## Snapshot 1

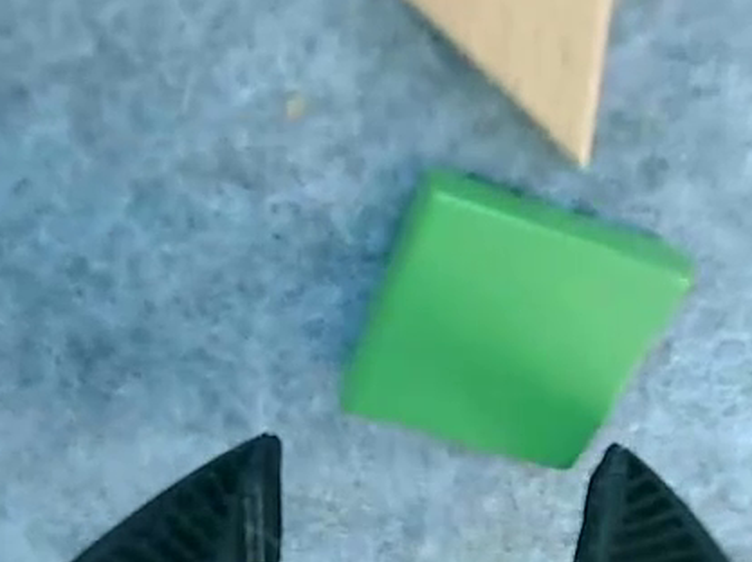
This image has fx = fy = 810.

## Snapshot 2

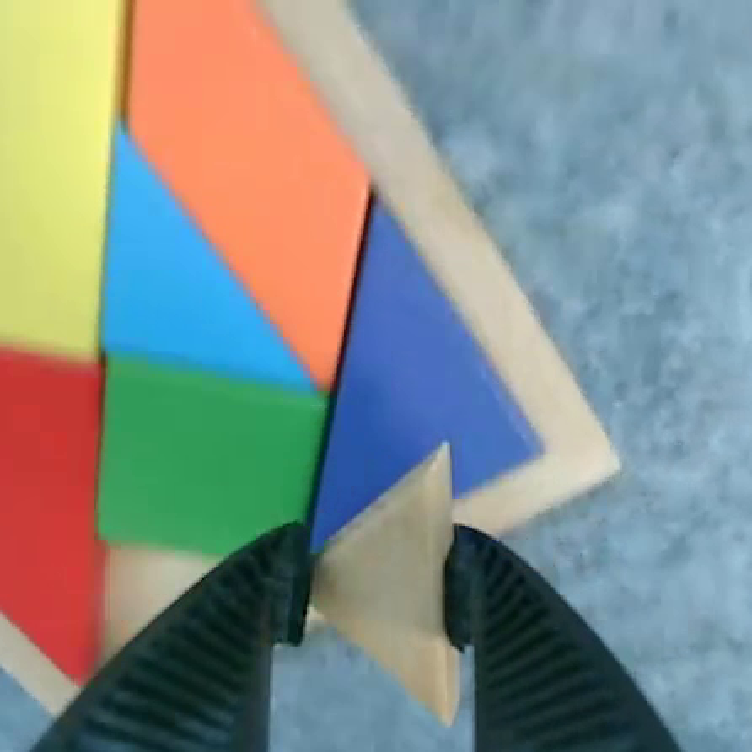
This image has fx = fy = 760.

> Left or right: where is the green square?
left
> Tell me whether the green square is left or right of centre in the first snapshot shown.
right
